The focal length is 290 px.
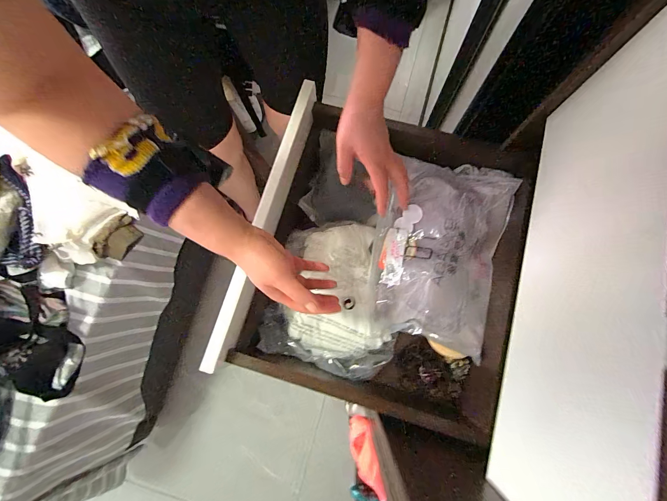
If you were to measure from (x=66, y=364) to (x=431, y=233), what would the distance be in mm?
788

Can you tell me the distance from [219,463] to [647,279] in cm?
133.4

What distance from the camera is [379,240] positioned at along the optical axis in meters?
0.54

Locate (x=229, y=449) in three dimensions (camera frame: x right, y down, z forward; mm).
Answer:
(-398, 759, 1123)

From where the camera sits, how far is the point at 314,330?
49.6cm

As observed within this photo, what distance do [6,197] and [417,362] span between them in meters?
0.83

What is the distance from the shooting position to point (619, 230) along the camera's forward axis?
9.94 inches

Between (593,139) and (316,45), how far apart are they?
51.8 centimetres

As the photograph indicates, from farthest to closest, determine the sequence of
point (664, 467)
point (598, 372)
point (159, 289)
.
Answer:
point (159, 289) > point (598, 372) > point (664, 467)

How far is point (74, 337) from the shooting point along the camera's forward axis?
634 millimetres

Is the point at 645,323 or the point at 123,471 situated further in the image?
the point at 123,471

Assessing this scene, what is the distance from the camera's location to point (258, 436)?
98.4cm

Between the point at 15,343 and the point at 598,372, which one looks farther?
the point at 15,343

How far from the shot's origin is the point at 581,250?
0.970 ft

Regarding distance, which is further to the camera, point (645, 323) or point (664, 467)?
point (645, 323)

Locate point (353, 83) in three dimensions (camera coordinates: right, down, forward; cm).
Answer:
(2.4, -20.5, 36.2)

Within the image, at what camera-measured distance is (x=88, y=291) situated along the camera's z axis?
63.8 centimetres

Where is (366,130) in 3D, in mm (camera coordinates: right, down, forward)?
(42, -156, 382)

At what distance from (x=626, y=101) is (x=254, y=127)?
927mm

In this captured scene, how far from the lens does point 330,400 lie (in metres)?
1.08

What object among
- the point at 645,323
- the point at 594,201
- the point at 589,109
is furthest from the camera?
the point at 589,109

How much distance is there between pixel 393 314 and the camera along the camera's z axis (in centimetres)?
52.6

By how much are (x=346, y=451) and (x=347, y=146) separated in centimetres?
103.1
